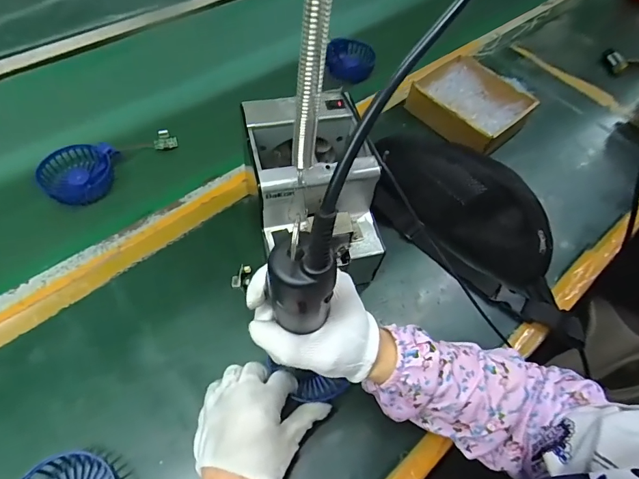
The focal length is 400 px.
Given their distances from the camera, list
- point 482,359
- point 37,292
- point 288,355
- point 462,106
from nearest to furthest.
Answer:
point 288,355 < point 482,359 < point 37,292 < point 462,106

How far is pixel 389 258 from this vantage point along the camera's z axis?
509 mm

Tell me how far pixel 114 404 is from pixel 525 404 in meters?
0.386

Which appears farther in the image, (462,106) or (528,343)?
(462,106)

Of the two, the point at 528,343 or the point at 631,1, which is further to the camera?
the point at 631,1

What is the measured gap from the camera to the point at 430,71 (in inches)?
24.38

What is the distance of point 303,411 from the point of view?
37.1cm

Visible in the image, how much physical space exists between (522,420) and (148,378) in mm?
357

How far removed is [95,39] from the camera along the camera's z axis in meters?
0.690

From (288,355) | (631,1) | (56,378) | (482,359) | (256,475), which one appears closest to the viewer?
(288,355)

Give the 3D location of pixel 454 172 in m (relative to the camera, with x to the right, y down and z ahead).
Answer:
(0.169, -0.084, 0.503)

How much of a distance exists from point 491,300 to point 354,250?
19.7cm

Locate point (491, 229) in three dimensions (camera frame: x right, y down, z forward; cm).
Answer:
(21.6, -1.3, 50.6)

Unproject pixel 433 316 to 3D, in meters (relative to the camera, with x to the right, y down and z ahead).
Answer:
(0.137, 0.092, 0.481)

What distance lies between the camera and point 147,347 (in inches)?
17.18

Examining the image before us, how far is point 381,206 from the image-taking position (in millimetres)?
527

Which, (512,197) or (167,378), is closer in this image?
(167,378)

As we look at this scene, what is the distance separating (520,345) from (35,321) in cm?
54.8

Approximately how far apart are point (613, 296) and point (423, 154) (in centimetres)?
68.4

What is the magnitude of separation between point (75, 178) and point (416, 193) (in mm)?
452

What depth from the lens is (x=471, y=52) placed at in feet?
2.305

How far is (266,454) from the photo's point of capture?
0.330 meters

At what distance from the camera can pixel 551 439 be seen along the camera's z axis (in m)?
0.312
